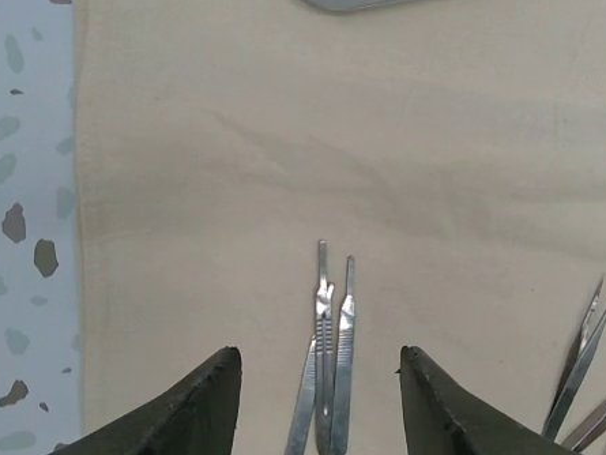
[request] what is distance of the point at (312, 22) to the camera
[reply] Its depth is about 11.3 in.
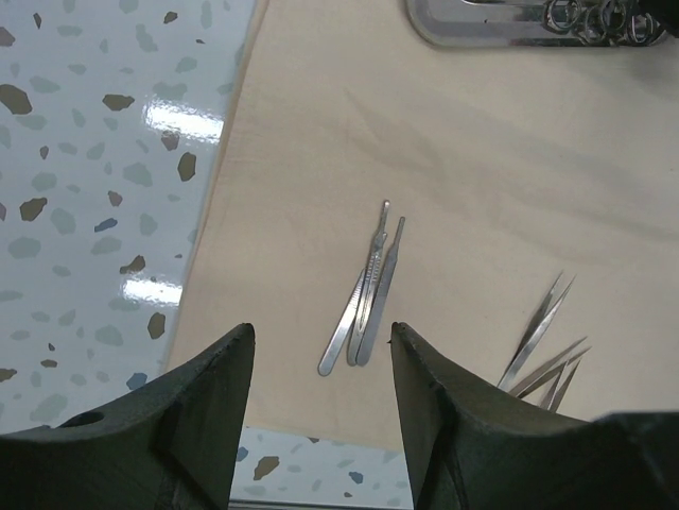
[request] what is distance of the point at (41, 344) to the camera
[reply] Its depth is about 11.5 in.
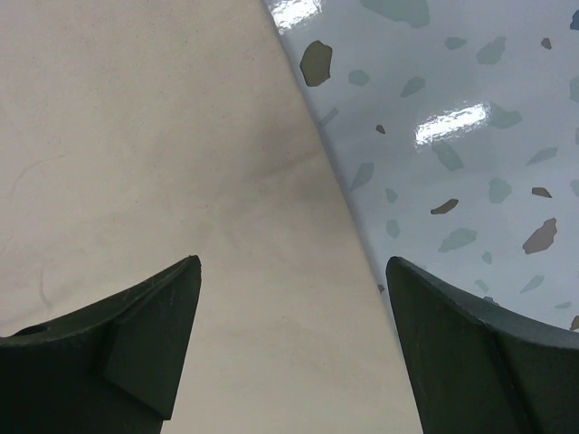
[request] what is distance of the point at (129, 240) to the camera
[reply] Its depth is about 8.5 in.
